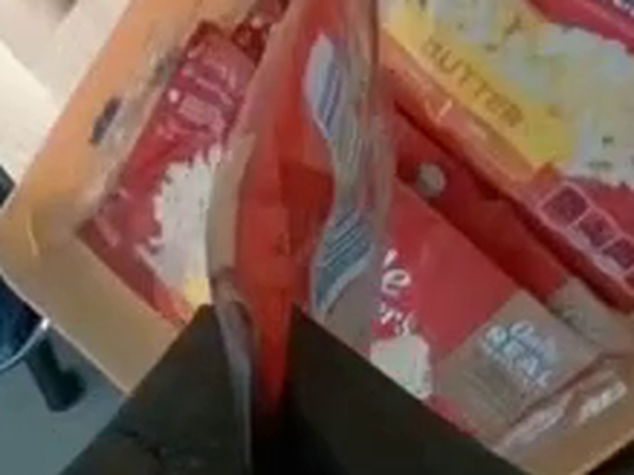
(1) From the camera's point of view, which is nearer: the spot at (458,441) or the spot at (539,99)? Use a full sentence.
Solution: Depth-wise, of the spot at (458,441) and the spot at (539,99), the nearer is the spot at (458,441).
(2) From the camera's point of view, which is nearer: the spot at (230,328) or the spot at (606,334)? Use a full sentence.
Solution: Depth-wise, of the spot at (230,328) and the spot at (606,334), the nearer is the spot at (230,328).
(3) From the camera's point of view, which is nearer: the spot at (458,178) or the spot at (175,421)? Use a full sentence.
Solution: Depth-wise, of the spot at (458,178) and the spot at (175,421), the nearer is the spot at (175,421).
